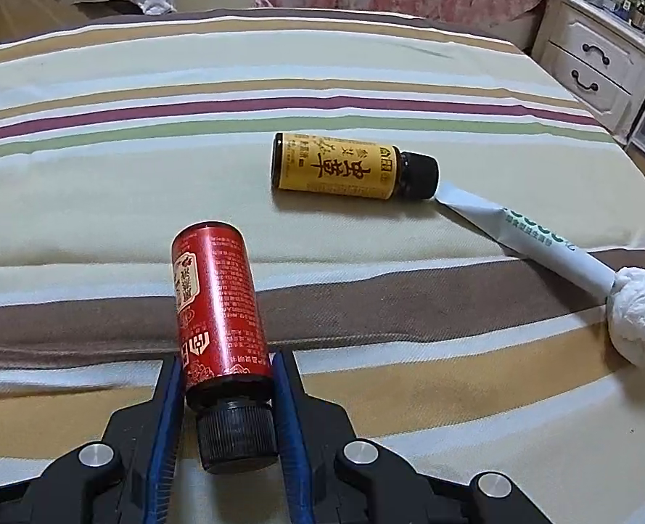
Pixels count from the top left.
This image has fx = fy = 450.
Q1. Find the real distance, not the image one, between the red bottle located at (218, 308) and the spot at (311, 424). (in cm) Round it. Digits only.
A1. 4

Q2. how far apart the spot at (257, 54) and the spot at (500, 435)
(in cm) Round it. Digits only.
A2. 25

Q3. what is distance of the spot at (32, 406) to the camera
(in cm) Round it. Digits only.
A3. 11

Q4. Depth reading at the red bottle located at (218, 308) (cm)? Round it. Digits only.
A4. 11

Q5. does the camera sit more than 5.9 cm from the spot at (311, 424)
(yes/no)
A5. yes

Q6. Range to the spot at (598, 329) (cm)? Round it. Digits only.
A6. 17

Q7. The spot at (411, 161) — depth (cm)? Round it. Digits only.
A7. 19

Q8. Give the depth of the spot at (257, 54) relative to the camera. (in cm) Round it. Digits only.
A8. 27

